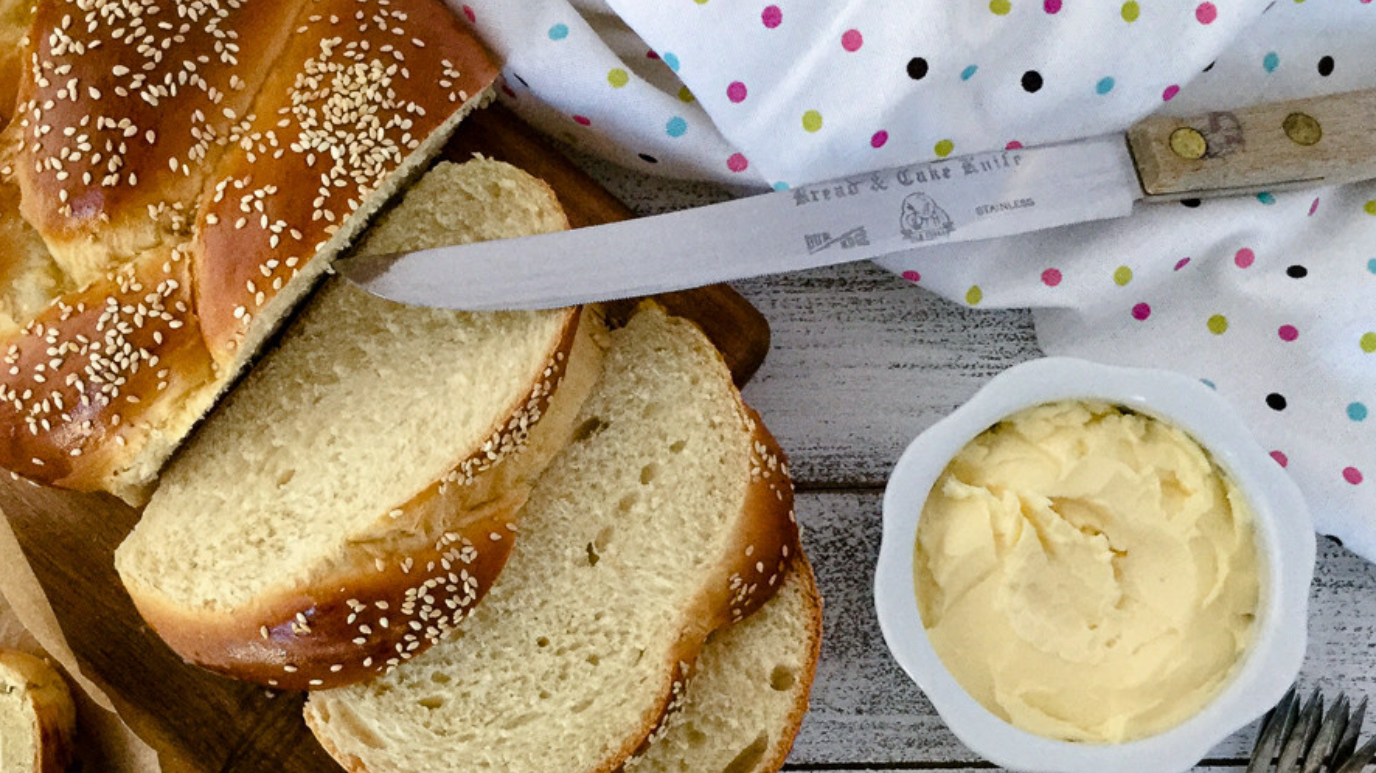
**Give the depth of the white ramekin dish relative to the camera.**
0.491 meters

